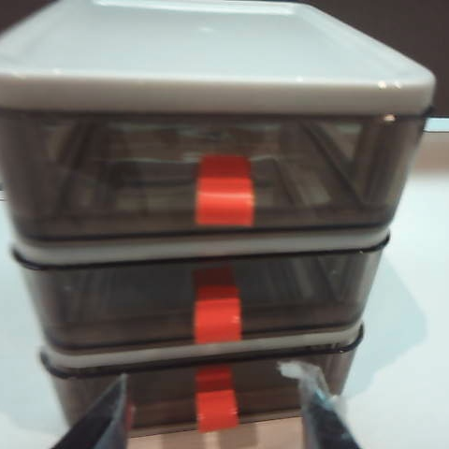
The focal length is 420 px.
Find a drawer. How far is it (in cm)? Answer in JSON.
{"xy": [198, 187], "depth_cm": 12.1}
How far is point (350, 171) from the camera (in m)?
0.138
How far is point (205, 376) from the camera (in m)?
0.175
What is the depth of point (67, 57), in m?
0.123
